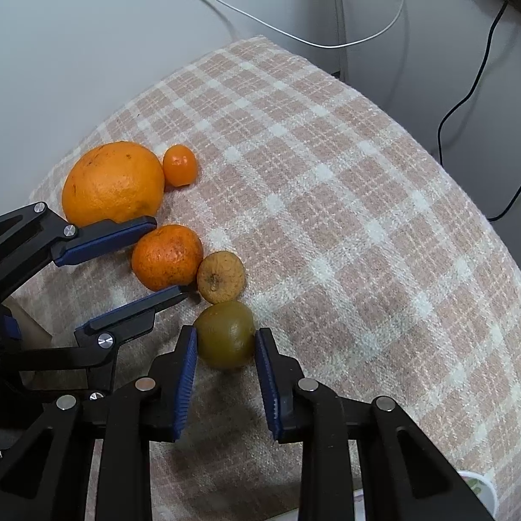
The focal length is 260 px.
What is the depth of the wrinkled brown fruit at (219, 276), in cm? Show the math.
Real size ≈ 2.5 cm
Edges: (196, 281), (245, 272)
Apparent size = √((245 - 196)² + (281 - 272)²) = 50 px
Depth = focal length · real size / apparent size = 260 · 2.5 / 50 = 13.0 cm
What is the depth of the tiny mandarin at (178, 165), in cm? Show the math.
Real size ≈ 2.4 cm
Edges: (162, 169), (198, 162)
Apparent size = √((198 - 162)² + (169 - 162)²) = 37 px
Depth = focal length · real size / apparent size = 260 · 2.4 / 37 = 16.9 cm
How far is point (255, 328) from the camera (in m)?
0.14
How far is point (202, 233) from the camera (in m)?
0.16
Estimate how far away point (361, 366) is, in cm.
11.3
